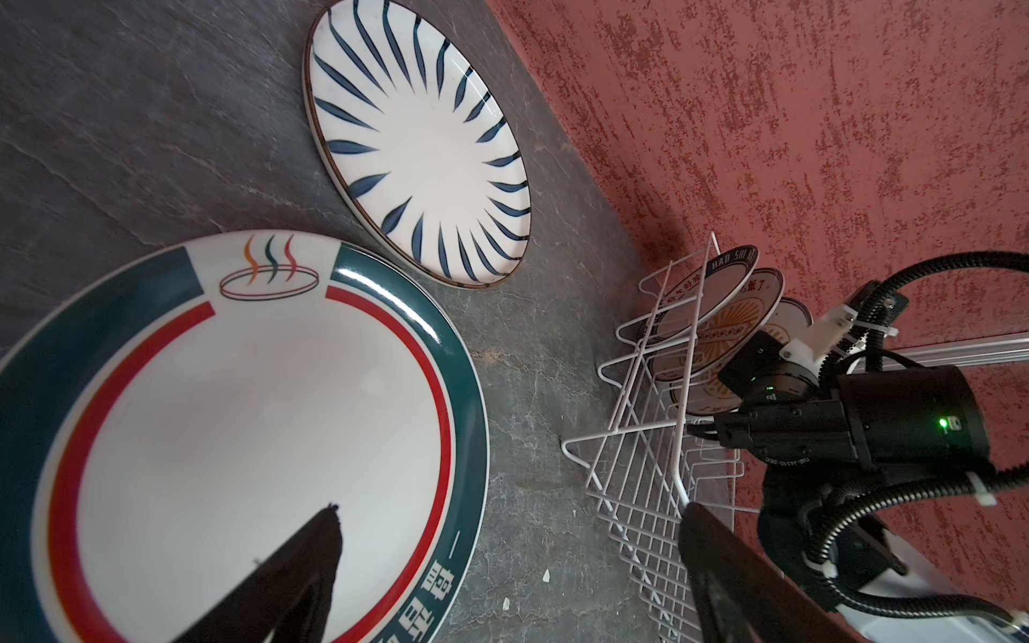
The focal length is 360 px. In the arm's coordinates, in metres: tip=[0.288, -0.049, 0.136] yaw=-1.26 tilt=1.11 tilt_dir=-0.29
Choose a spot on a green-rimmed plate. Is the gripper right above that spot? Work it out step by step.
Green-rimmed plate: at (223, 417)
Going straight down, the gripper lands at: (315, 504)
Error right in the image ≈ -0.042 m
Error up in the image ≈ 0.032 m
Image right, in the arm's axes = (cos(yaw), sin(yaw)) = (cos(-1.26), sin(-1.26)) = (0.306, -0.952)
Image up, in the arm's axes = (-sin(yaw), cos(yaw)) = (0.952, 0.306)
Move = error right · image right + error up · image up = -0.042 · (0.306, -0.952) + 0.032 · (0.952, 0.306) = (0.018, 0.050) m
New position = tip + move = (0.288, -0.049) + (0.018, 0.050) = (0.306, 0.001) m
Distance to move = √(0.018² + 0.050²) = 0.053 m
Lined up (within 0.02 m)? 0.053 ≥ 0.02, so no
